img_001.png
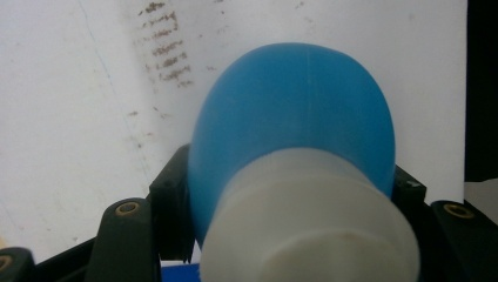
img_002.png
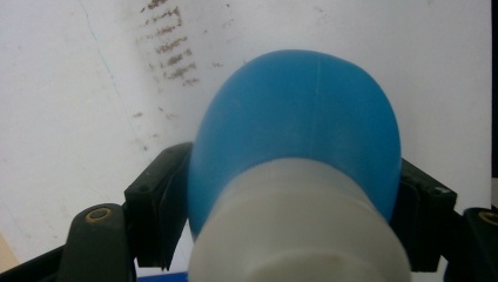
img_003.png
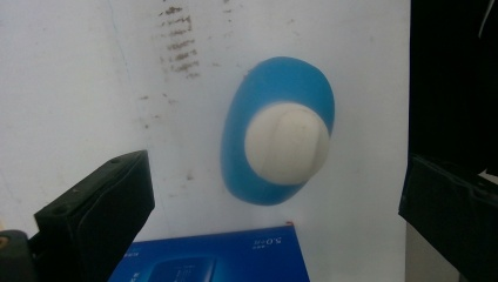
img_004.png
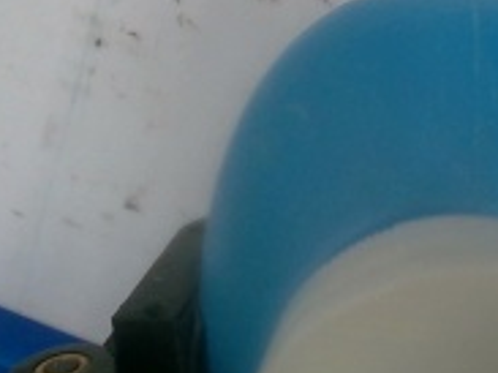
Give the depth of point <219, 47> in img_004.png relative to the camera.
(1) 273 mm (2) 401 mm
1

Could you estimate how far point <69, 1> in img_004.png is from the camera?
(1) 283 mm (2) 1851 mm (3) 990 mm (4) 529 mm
1

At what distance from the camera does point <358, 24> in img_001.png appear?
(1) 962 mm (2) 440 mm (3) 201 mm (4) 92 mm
3

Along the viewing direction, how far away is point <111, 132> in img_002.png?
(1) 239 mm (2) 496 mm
1

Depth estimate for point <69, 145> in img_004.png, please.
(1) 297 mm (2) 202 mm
1

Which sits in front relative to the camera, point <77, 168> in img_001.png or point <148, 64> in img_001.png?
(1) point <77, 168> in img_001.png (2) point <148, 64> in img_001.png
2

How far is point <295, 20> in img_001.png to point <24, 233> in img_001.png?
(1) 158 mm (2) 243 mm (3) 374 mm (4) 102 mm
3

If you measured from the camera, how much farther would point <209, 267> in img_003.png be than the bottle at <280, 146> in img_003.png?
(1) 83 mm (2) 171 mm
2

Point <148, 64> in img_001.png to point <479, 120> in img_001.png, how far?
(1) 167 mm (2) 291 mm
2

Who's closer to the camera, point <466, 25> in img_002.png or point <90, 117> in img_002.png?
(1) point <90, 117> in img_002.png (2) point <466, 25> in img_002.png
2

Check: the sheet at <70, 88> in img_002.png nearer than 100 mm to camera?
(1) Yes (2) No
2

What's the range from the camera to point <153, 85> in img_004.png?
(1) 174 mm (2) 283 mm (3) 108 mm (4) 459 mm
2

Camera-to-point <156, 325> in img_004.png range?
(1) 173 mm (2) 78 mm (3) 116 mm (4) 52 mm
2

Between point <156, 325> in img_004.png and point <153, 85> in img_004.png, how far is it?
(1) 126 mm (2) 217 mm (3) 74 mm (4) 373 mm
2

